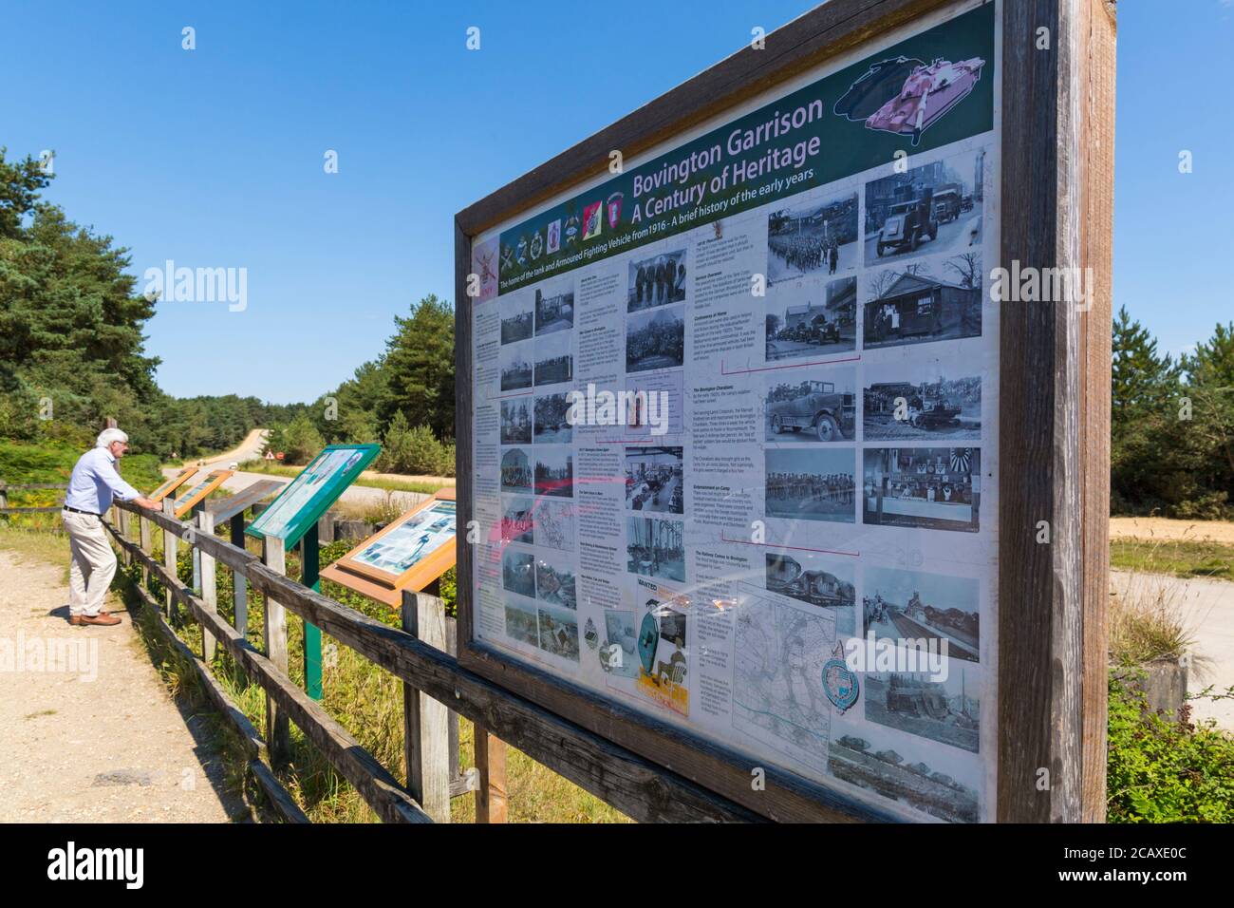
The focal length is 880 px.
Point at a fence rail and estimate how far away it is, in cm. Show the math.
Location: (419, 680)
Opposite edges: (107, 526), (759, 818)
Size in pixels = sqrt((759 - 107)^2 + (818 - 526)^2) = 714 px
Real size: about 230.5 cm
Distance = focal length * real size / size in pixels = 880 * 230.5 / 714 = 284.1 cm
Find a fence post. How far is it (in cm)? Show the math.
Location: (427, 715)
Opposite edges: (420, 595), (435, 822)
Size in pixels = sqrt((435 - 420)^2 + (822 - 595)^2) = 227 px
Real size: about 73.7 cm
Distance = focal length * real size / size in pixels = 880 * 73.7 / 227 = 285.7 cm
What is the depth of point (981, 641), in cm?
146.8
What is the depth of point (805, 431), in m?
1.666
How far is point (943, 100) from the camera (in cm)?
152.0
